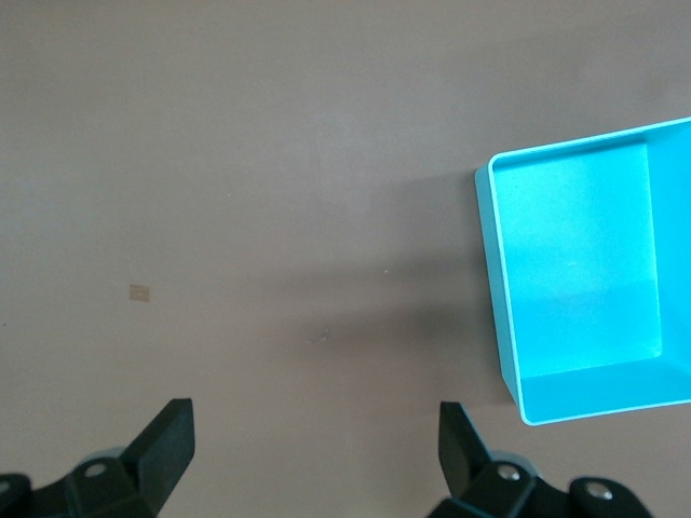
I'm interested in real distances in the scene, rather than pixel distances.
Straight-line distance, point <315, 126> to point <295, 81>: 6.3 centimeters.
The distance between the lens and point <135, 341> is 60.4 centimeters.
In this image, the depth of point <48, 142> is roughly 56.6 centimeters.
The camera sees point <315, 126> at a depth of 54.8 centimeters.
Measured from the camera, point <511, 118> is 53.5 centimeters away.
